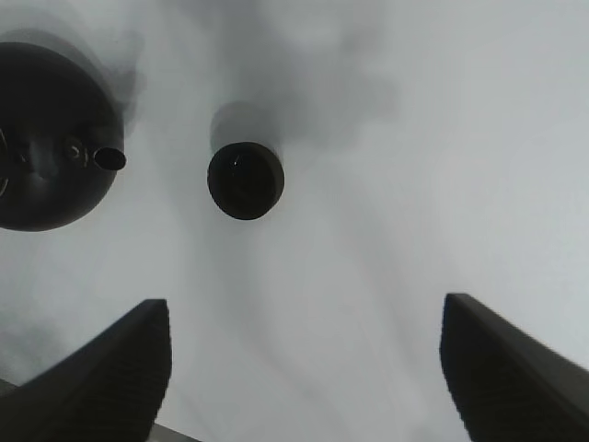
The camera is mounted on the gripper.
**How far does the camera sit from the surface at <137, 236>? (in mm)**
It's about 365 millimeters away.

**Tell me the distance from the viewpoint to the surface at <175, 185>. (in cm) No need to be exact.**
Depth: 34 centimeters.

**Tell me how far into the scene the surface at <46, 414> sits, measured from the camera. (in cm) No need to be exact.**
About 7 centimeters.

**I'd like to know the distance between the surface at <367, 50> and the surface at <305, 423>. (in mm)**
I get 276 millimeters.

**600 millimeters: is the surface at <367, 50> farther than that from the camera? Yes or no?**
No.

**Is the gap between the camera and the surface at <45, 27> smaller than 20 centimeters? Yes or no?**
No.

